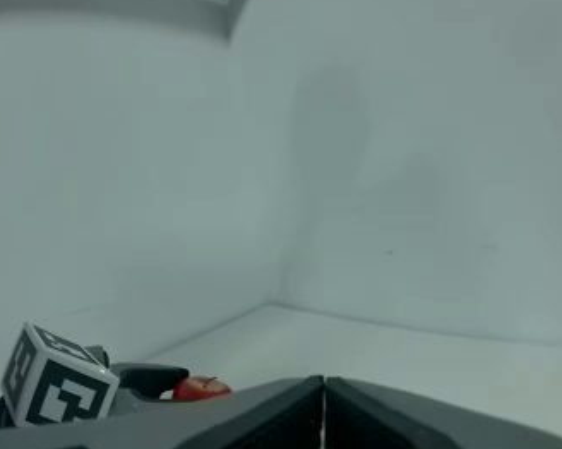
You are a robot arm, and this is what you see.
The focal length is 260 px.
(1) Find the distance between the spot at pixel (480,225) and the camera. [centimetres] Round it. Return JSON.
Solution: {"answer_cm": 33}
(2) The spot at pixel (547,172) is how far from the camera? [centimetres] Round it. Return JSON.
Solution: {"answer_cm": 25}
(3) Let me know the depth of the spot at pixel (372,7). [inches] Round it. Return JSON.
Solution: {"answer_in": 16}
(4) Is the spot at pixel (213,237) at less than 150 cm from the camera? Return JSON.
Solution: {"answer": true}
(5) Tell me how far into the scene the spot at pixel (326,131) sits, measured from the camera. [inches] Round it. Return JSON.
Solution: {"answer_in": 21}
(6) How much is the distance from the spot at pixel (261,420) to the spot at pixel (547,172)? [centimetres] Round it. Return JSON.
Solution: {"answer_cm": 43}
